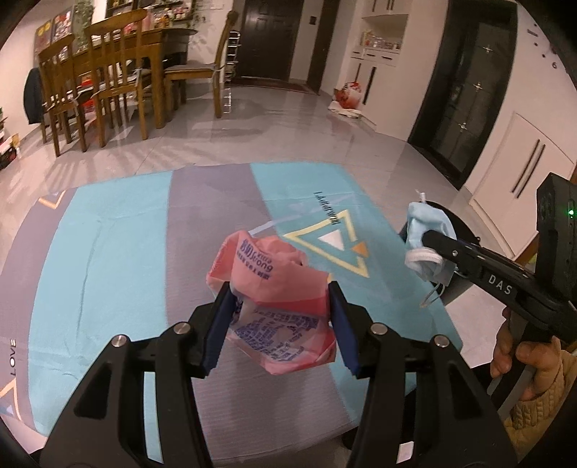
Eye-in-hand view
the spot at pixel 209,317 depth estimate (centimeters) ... 8
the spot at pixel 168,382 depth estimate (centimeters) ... 5
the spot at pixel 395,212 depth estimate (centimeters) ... 105
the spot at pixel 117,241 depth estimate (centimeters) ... 28
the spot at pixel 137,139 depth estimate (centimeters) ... 122
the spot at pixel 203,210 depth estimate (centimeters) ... 35
